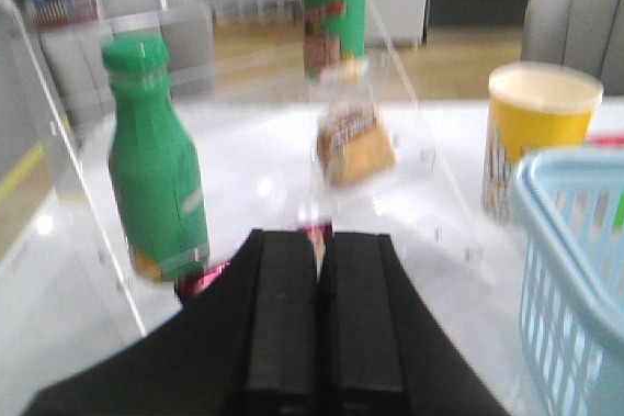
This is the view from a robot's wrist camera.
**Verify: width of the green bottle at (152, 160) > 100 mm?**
No

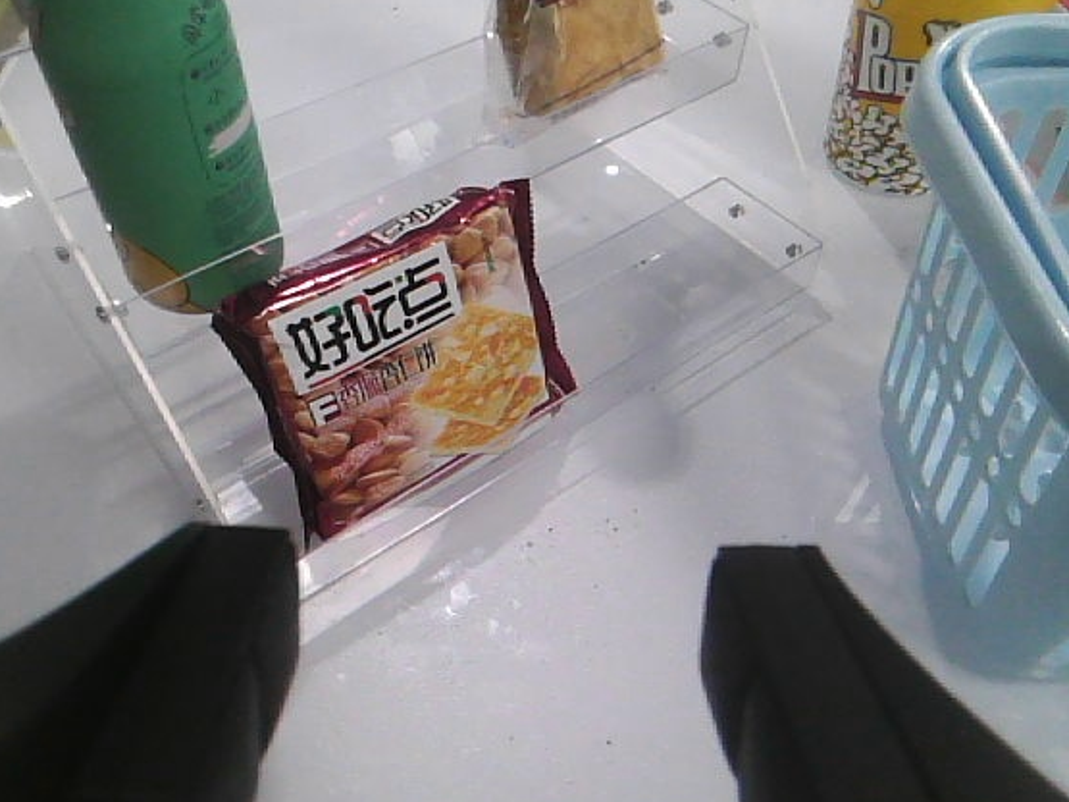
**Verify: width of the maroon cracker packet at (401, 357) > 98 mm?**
Yes

